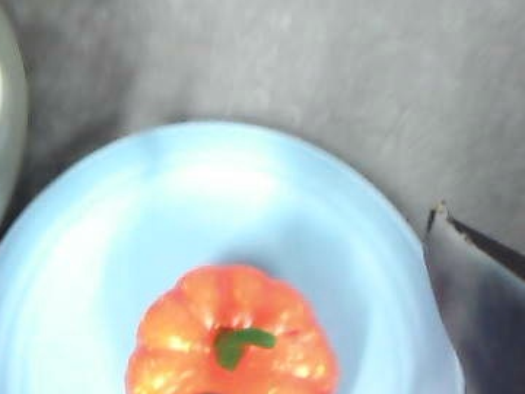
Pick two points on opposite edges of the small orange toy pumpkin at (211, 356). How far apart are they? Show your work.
Physical size ≈ 7.1 cm
Edge pixels: (134, 354), (336, 361)
Size in pixels = √((336 - 134)² + (361 - 354)²) = 202 px
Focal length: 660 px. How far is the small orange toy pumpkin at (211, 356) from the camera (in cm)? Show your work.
Distance from the camera = focal length × physical size / size in pixels = 660 × 7.1 / 202 = 23.2 cm
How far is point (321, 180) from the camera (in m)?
0.294
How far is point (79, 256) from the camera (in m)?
0.301
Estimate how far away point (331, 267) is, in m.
0.290
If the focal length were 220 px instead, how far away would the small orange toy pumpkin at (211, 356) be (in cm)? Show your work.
Distance from the camera = focal length × physical size / size in pixels = 220 × 7.1 / 202 = 7.7 cm
